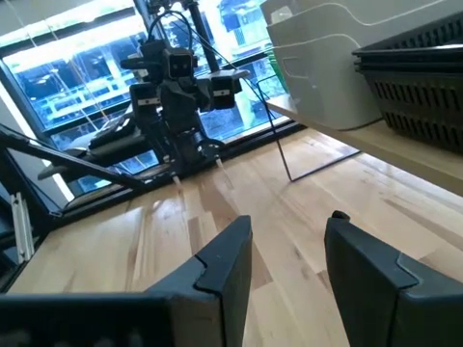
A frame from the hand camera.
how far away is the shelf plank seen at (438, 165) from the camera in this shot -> 18.6 cm
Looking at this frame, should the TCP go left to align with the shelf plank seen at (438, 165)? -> nope
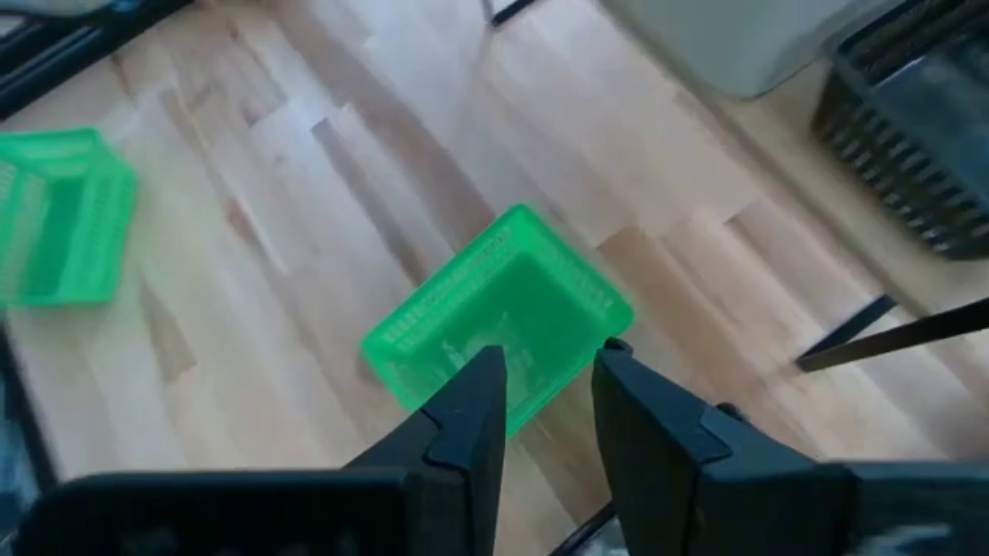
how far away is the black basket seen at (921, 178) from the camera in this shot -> 19.6 cm
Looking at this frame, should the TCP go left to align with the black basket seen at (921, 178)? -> nope
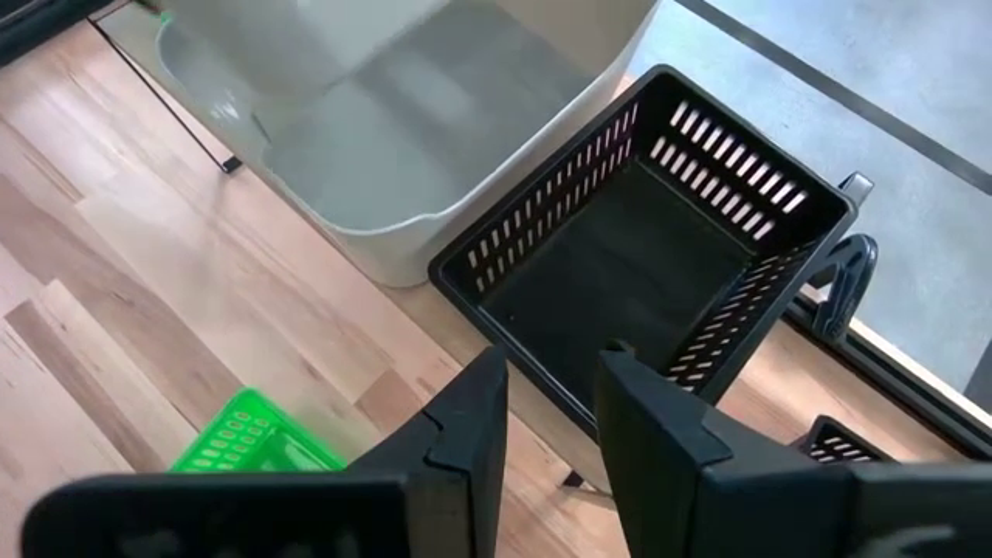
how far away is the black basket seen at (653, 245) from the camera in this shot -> 25.7 cm
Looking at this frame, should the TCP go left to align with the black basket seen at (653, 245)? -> nope
